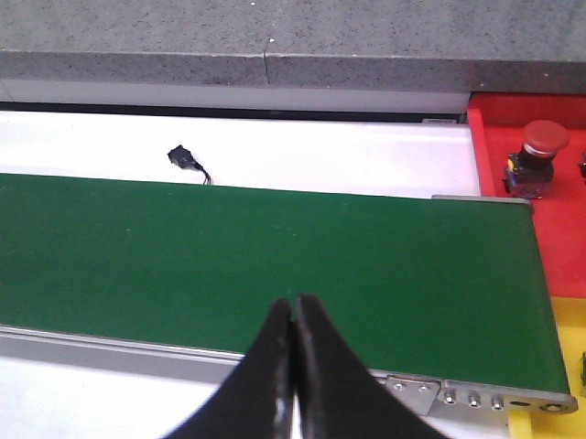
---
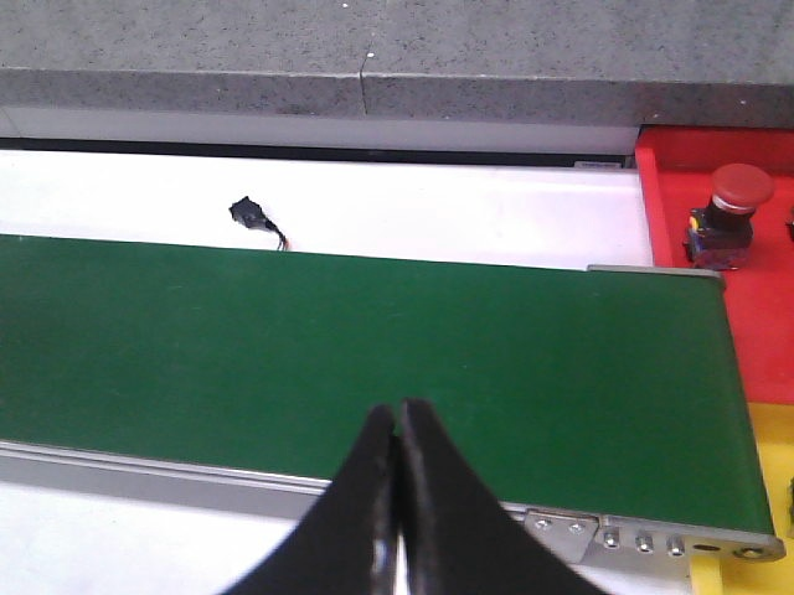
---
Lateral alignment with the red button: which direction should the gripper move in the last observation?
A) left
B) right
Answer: B
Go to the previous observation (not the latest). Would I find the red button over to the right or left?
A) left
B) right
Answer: B
